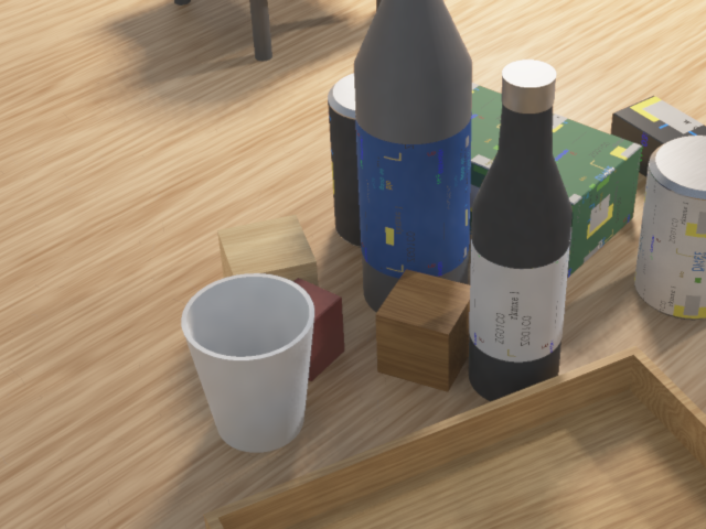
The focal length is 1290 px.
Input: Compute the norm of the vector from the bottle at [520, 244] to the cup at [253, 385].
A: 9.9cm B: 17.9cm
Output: B
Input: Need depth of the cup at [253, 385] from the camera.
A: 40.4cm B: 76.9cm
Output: B
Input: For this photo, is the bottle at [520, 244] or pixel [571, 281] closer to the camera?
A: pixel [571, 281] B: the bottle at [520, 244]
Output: B
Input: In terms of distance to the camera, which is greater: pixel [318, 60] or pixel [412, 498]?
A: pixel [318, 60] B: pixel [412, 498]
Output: A
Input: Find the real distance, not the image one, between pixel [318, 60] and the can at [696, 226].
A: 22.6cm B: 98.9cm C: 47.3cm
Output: C
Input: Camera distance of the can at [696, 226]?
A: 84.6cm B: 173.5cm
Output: A
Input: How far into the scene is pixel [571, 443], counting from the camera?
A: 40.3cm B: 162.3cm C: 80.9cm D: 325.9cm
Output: C
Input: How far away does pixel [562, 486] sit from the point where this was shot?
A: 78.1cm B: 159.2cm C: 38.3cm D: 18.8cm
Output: A
